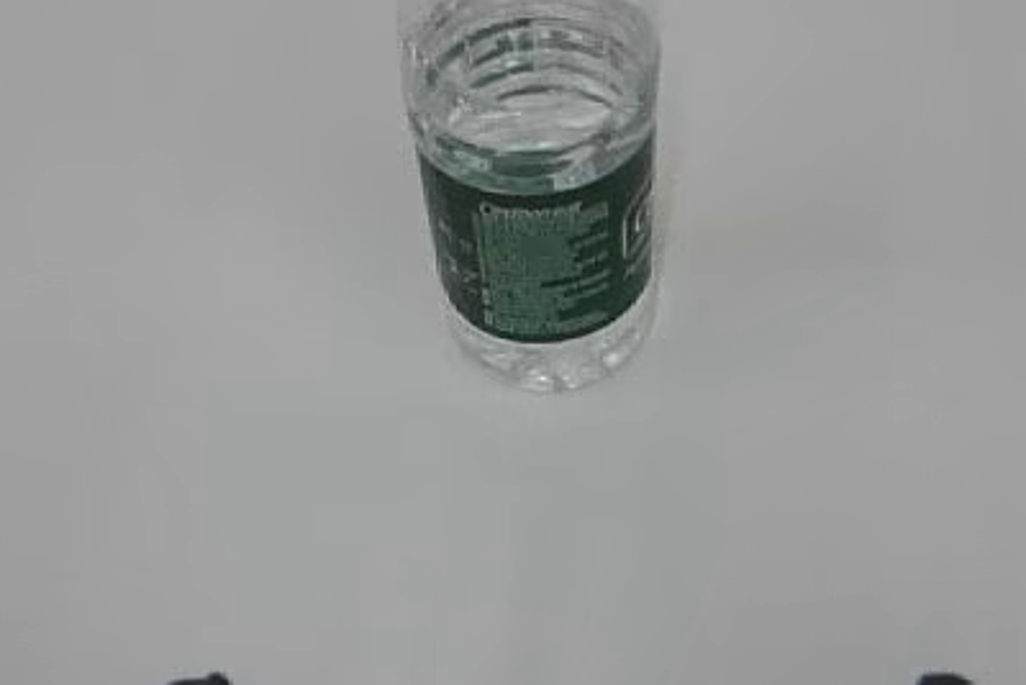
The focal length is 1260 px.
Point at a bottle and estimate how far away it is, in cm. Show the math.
Position in the image: (529, 142)
Edges: (411, 138), (657, 138)
Size in pixels = 657 - 411 = 246 px
Real size ≈ 5.6 cm
Distance from the camera = focal length × real size / size in pixels = 1260 × 5.6 / 246 = 28.7 cm
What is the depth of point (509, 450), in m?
0.338
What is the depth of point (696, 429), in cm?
33.9
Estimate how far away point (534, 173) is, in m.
0.279
